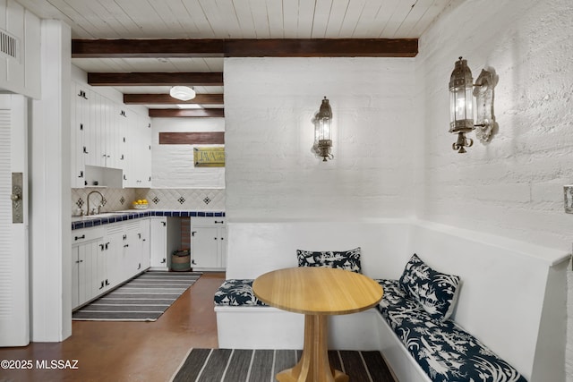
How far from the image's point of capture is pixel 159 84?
368 cm

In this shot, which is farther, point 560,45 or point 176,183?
point 176,183

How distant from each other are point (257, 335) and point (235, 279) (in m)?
0.54

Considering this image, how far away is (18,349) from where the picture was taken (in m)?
2.42

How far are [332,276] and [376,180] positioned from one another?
131 cm

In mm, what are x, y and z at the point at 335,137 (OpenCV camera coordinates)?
(484, -533, 2953)

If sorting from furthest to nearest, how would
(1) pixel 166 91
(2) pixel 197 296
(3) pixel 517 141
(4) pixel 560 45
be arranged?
(1) pixel 166 91 > (2) pixel 197 296 > (3) pixel 517 141 > (4) pixel 560 45

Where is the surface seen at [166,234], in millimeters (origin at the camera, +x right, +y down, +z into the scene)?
(-1934, 705, 4777)

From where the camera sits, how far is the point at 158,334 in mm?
2682

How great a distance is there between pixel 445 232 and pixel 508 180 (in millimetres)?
599

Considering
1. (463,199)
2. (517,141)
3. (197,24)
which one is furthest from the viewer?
(197,24)

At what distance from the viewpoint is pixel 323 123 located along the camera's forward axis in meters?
2.74

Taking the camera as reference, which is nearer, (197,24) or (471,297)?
(471,297)

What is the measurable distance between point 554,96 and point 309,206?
1.96 meters

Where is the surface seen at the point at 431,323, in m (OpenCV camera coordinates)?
(0.89, 0.81, 1.82)

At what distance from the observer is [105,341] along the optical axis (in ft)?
8.41

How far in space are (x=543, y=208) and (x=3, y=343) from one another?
3901 mm

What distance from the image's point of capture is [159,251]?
4.75 m

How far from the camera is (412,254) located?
2.66 m

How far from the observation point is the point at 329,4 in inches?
91.4

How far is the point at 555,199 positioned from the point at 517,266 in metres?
0.36

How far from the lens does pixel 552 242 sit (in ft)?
4.73

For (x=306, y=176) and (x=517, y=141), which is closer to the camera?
(x=517, y=141)
